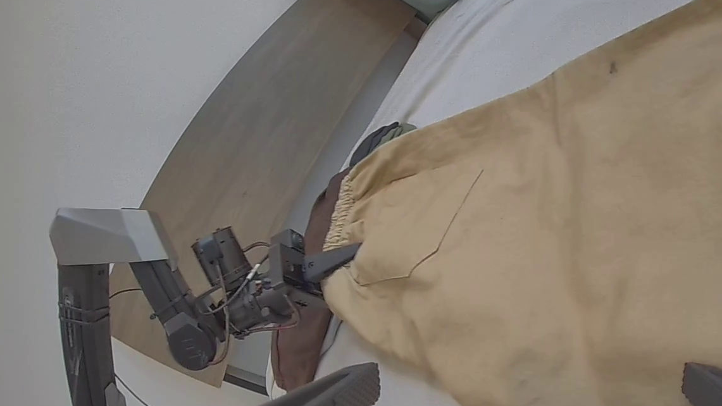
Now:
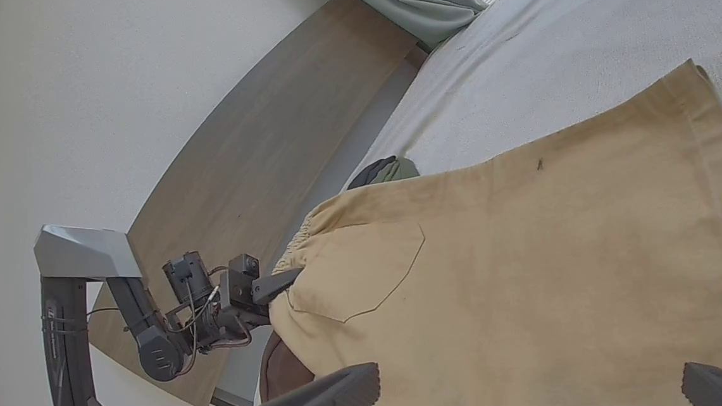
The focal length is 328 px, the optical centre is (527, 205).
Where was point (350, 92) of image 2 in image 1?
[350, 65]
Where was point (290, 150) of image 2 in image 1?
[293, 126]
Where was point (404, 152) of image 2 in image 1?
[406, 118]
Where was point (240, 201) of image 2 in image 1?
[245, 178]
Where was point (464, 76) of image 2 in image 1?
[466, 41]
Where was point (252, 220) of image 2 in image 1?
[258, 196]
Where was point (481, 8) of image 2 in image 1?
out of view
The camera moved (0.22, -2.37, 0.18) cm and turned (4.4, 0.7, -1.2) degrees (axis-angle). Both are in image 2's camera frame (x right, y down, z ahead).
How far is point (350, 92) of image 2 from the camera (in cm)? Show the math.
In image 1: (350, 65)
Lens distortion: too large to triangulate
Depth by eye ≈ 105.0 cm
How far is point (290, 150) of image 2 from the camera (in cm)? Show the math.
In image 1: (293, 126)
Lens distortion: too large to triangulate
Depth by eye ≈ 86.9 cm
